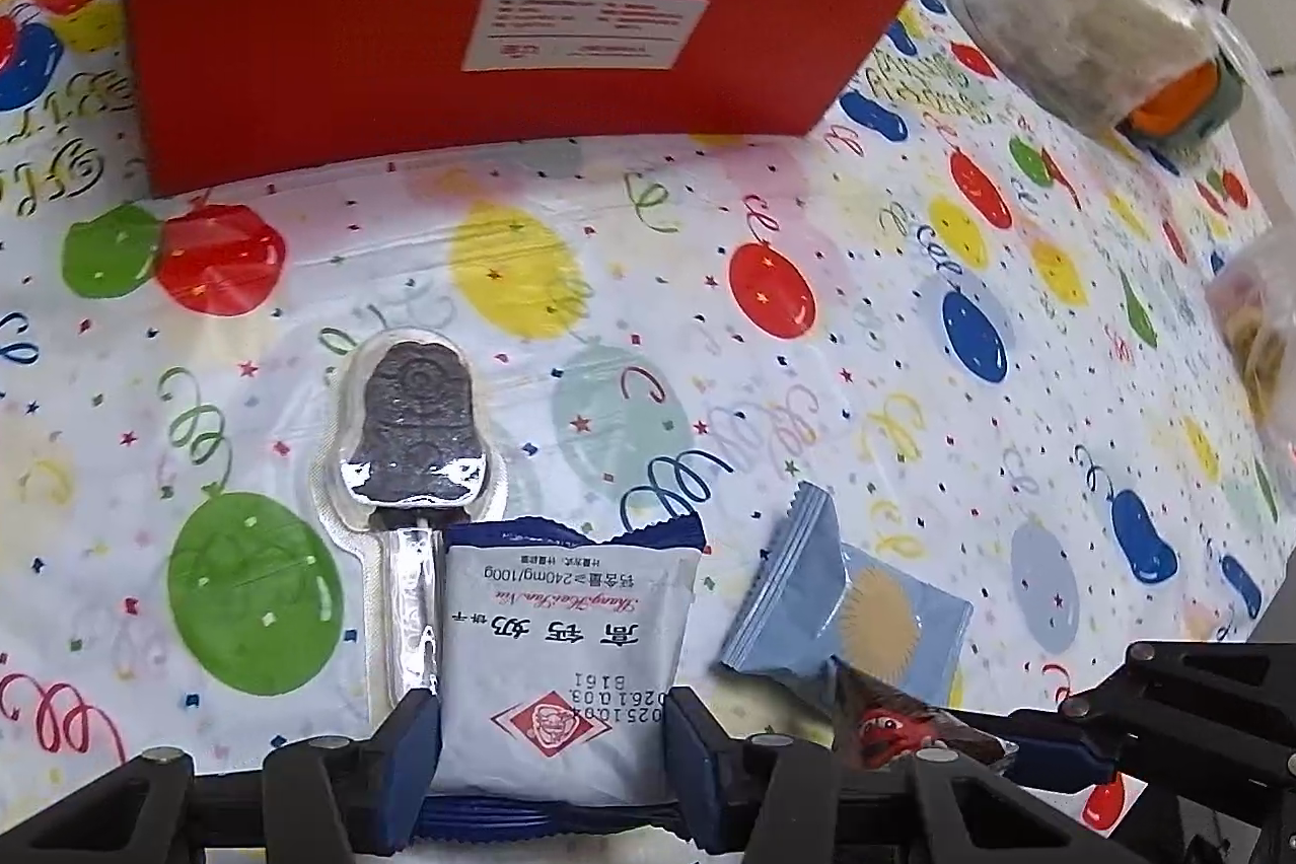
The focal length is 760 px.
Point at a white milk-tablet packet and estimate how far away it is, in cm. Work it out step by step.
Pixel: (564, 648)
Edges: (560, 803), (575, 532)
Apparent size = sqrt((575 - 560)^2 + (803 - 532)^2) = 271 px
True size ≈ 5.8 cm
Depth = focal length * true size / apparent size = 760 * 5.8 / 271 = 16.3 cm
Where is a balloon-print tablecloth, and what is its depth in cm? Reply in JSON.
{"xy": [761, 184], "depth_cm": 28.0}
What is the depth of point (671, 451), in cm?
22.5
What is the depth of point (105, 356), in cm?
18.6
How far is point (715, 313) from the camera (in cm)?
24.9
